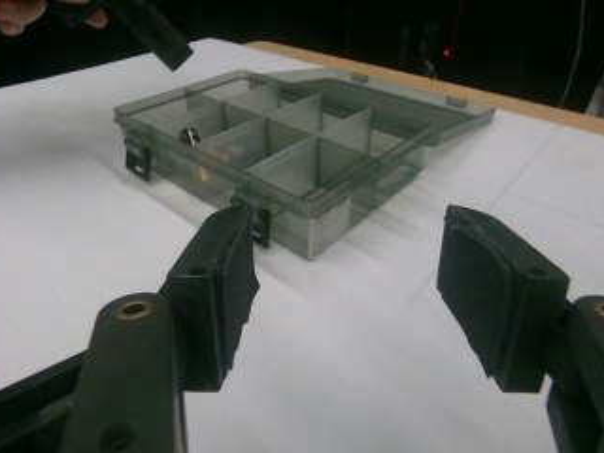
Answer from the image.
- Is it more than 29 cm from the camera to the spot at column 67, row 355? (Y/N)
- N
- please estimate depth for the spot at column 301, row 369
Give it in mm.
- The range from the camera to the spot at column 301, row 369 is 175 mm.
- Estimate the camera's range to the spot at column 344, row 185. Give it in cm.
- The spot at column 344, row 185 has a depth from the camera of 22.0 cm.
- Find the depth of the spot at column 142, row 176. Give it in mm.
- Along the camera's viewing axis, the spot at column 142, row 176 is 293 mm out.
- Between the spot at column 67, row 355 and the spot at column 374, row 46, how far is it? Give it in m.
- Going straight from the spot at column 374, row 46 to the spot at column 67, row 355 covers 1.584 m.
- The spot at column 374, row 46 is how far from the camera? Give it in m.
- From where the picture was taken, the spot at column 374, row 46 is about 1.533 m away.
